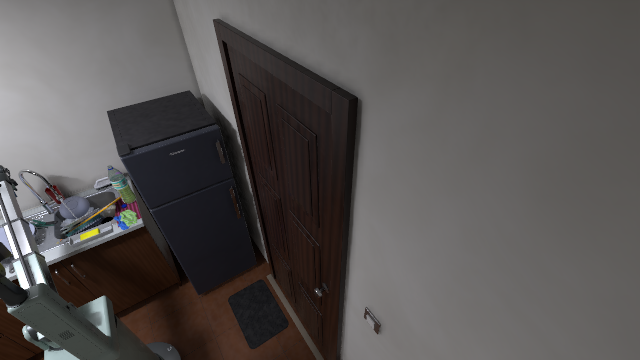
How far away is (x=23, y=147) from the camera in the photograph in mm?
1919

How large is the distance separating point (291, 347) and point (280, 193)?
53.45 inches

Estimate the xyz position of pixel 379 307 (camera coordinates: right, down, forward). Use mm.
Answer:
(217, 466, 1095)

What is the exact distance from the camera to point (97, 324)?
1.519 meters

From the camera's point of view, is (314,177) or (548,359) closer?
(548,359)

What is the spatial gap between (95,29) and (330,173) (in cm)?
184.0

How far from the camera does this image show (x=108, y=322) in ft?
5.022

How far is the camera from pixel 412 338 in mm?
973

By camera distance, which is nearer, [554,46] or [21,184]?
[554,46]

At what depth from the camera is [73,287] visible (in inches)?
79.41

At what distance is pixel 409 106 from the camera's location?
60.4 cm

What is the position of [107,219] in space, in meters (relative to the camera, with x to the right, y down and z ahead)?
(-1.519, 0.282, 2.143)

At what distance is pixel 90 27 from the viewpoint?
1790 millimetres

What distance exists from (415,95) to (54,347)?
1.938 m

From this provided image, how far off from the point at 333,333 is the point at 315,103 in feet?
4.415

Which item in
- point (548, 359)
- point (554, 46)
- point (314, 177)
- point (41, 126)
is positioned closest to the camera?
point (554, 46)

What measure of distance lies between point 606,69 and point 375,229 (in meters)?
0.648

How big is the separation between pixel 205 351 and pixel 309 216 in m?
1.656

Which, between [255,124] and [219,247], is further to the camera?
[219,247]

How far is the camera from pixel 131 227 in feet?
6.522

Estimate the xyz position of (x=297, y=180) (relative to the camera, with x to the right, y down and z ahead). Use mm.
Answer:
(-92, 2, 1227)

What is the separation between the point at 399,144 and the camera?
2.203ft

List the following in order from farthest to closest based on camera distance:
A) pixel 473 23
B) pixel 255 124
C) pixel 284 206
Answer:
pixel 284 206 → pixel 255 124 → pixel 473 23
